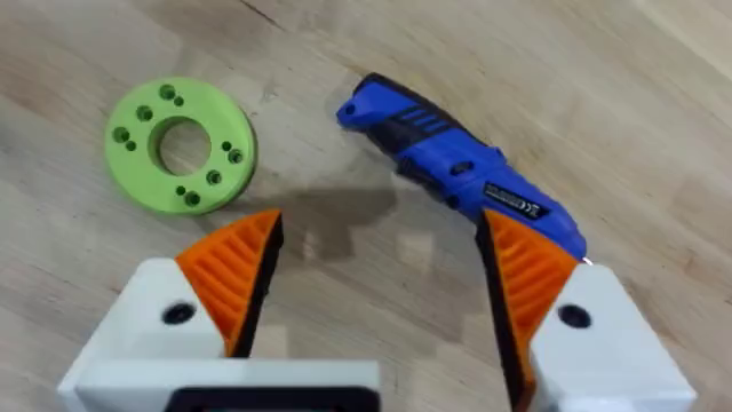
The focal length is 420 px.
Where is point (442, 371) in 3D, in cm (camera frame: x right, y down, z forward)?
(5.5, 13.2, 32.2)

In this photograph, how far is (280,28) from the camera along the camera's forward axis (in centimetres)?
29.8

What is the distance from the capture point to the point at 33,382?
267mm

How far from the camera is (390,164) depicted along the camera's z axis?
313 mm

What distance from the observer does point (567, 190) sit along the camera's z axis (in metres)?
0.340

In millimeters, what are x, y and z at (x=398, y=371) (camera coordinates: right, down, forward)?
(21, 129, 315)

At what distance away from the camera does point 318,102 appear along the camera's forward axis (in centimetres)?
30.5

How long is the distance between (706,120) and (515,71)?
0.181 meters

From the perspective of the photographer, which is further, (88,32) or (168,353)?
(88,32)

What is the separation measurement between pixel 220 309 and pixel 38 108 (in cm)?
26.0

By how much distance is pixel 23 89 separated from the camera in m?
0.266

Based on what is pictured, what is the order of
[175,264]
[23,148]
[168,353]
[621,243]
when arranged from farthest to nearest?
[621,243], [23,148], [175,264], [168,353]

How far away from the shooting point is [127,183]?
265 millimetres

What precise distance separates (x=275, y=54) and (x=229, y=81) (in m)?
0.038

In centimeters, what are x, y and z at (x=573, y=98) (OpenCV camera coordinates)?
(16.4, -8.2, 33.9)

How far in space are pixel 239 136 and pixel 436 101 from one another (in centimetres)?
14.7

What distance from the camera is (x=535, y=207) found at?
27.8 centimetres

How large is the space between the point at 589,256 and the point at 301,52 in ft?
0.920

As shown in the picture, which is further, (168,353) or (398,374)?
(398,374)

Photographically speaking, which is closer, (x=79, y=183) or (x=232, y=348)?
(x=232, y=348)

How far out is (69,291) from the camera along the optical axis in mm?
271

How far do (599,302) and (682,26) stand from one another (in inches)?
14.49

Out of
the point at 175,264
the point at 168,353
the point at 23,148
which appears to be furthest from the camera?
the point at 23,148
